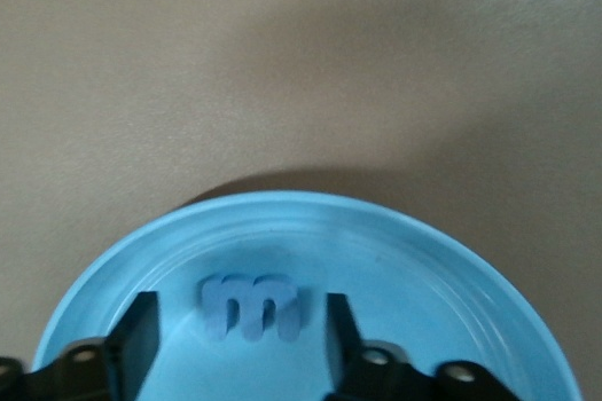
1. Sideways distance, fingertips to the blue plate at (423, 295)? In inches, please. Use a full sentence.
To be in line with the blue plate at (423, 295), the fingertips should slide 2.7 inches to the right.
